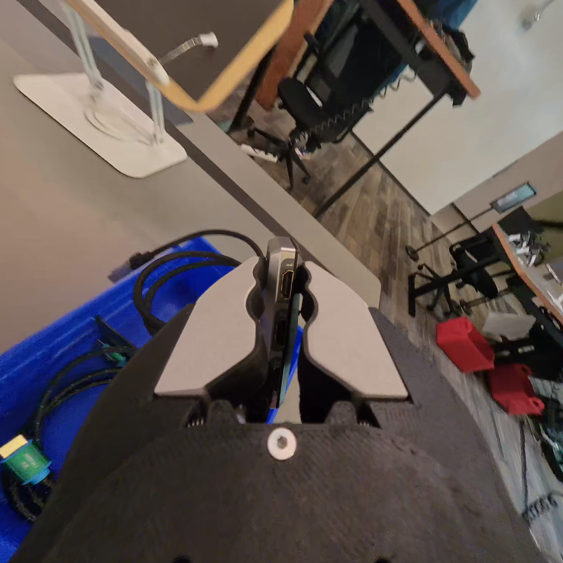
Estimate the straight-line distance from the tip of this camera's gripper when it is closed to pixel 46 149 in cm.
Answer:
45.1

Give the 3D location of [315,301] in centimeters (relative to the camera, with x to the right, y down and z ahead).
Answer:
(1.4, 0.8, 9.5)

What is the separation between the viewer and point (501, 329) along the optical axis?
2702 mm

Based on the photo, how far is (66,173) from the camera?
0.354m

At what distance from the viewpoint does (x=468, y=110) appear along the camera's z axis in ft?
10.723

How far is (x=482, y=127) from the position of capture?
3.329m

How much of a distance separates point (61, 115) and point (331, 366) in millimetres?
579

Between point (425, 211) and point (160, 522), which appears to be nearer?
point (160, 522)

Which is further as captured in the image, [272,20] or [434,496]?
[272,20]

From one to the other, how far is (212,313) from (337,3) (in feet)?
10.945

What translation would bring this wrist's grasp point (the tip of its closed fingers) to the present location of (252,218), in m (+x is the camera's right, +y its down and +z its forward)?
(-0.066, -0.135, 0.404)

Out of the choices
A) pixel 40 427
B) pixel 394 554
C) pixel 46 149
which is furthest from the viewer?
pixel 46 149

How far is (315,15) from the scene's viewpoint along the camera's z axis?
6.386 ft

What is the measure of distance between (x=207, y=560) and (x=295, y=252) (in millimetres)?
100

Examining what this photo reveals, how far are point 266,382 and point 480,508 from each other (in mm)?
98

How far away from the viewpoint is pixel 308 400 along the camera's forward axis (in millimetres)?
387

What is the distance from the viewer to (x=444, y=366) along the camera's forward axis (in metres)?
2.156

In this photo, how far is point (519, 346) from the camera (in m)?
2.319

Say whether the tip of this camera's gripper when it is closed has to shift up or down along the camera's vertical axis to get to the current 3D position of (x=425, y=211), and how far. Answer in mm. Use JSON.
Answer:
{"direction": "up", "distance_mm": 1291}

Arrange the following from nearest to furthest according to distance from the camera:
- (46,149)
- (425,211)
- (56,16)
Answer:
1. (46,149)
2. (56,16)
3. (425,211)

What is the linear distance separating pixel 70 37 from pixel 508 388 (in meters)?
3.635

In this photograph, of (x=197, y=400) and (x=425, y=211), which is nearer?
(x=197, y=400)

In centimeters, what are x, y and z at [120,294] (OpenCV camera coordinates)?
(-16.9, 1.4, 24.7)

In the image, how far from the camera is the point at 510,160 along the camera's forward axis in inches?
136.15

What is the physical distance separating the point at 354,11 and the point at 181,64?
1.920 meters

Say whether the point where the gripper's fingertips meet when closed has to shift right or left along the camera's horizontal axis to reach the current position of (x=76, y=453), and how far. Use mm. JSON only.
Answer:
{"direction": "left", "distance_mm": 44}

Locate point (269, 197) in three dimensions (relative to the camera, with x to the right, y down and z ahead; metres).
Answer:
(-0.031, -0.221, 0.625)
